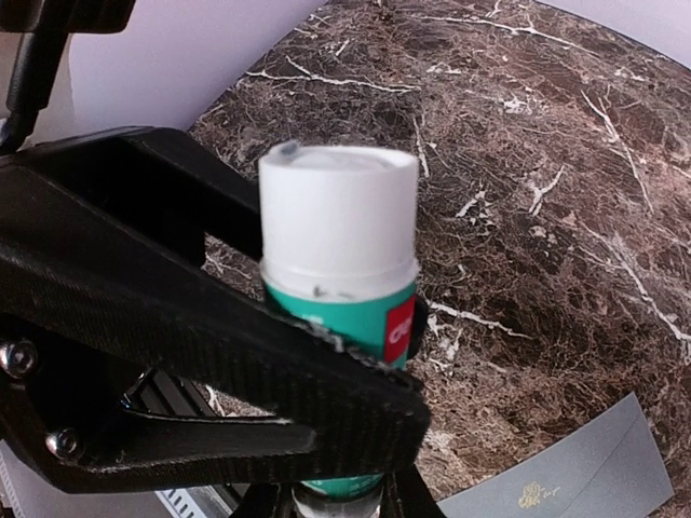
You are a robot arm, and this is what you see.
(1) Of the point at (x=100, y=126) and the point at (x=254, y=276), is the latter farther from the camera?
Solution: No
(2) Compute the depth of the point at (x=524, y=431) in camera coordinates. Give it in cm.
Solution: Approx. 24.9 centimeters
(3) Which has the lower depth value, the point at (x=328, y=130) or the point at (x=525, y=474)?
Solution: The point at (x=525, y=474)
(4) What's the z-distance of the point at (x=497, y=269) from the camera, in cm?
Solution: Approx. 30.5 centimeters
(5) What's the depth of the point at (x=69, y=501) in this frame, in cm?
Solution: Approx. 34.3 centimeters
